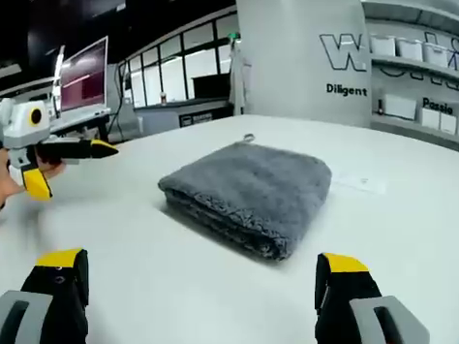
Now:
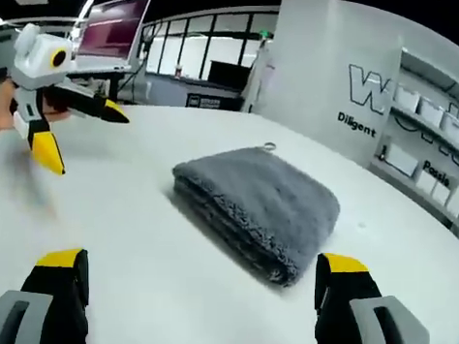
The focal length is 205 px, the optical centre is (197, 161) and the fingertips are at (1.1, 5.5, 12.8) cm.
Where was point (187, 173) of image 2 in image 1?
[168, 183]
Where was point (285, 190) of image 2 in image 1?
[263, 171]
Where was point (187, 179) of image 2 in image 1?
[171, 189]
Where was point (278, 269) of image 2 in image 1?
[267, 244]
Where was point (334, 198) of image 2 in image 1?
[321, 163]
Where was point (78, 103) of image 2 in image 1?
[68, 151]
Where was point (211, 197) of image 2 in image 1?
[191, 197]
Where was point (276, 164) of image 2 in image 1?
[255, 151]
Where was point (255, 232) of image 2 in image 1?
[234, 215]
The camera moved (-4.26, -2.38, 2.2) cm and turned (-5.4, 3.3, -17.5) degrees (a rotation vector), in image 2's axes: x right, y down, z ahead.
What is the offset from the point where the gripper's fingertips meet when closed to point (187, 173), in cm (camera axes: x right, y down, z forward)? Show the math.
In image 1: (168, 183)
Lens distortion: small
With the camera's turn undone = (168, 183) rotated by (5.4, -3.3, 17.5) degrees = (154, 152)
Shift in x = 154 - 187 = -33 px
Pixels from centre = 154 - 197 = -43 px
Depth = (focal length * move right - pixels from centre * move ahead) / shift = (205 * (-4.26) - (-43) * 2.2) / (-33) = (-873.3 - (-94.6)) / (-33) = -778.7 / (-33) = 23.6 cm
Right of the camera = (x - centre x) * depth / focal length = (187 - 197) * 23.6 / 205 = -1.2 cm
Down from the camera = (y - centre y) * depth / focal length = (173 - 161) * 23.6 / 205 = 1.4 cm
From the fingertips = (right, down, depth) - fingertips = (-1.2, 1.4, 23.6) - (1.1, 5.5, 12.8) = (-2.3, -4.1, 10.8) cm
Between the fingers? no
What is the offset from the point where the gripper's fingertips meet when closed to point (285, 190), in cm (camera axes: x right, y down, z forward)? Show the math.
In image 1: (263, 171)
Lens distortion: too large to triangulate
Estimated depth ≈ 23.1 cm
Right of the camera ≈ 10.7 cm
Down from the camera ≈ 3.6 cm
From the fingertips = (right, down, depth) - fingertips = (10.7, 3.6, 23.1) - (1.1, 5.5, 12.8) = (9.6, -1.9, 10.3) cm
Between the fingers? no
